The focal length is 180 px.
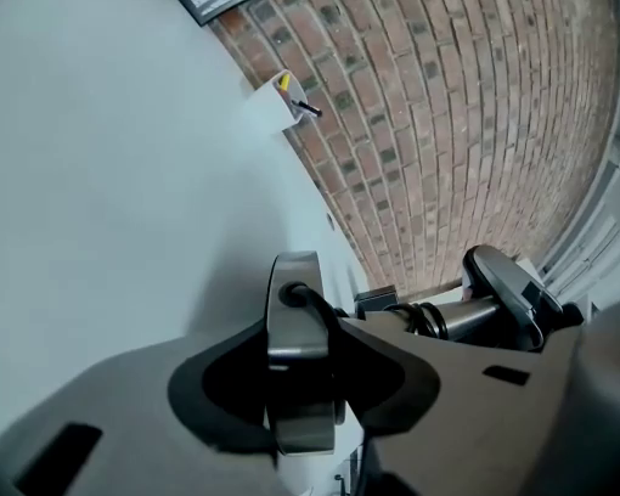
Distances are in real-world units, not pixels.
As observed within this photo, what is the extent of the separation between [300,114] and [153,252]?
355 millimetres

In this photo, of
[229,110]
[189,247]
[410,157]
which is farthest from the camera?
[410,157]

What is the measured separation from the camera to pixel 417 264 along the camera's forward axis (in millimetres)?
942

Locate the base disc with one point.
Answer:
(302, 334)

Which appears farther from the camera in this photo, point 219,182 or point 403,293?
point 403,293

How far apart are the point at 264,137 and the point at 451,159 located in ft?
1.840

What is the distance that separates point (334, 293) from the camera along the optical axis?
0.388 metres

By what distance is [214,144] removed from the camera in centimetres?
17.1

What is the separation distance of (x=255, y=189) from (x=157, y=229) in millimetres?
147

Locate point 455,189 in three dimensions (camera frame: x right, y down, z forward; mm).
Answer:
(526, -200, 547)

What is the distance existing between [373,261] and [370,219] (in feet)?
1.006

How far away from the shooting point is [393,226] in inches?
27.50

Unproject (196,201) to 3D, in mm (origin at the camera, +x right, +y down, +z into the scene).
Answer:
(-96, -38, 137)

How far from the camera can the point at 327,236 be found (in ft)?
1.532

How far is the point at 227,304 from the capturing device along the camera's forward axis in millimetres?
141

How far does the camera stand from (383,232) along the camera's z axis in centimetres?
72.5

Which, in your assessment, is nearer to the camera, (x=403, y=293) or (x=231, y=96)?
(x=231, y=96)

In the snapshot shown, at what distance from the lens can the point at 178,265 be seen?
0.361 feet
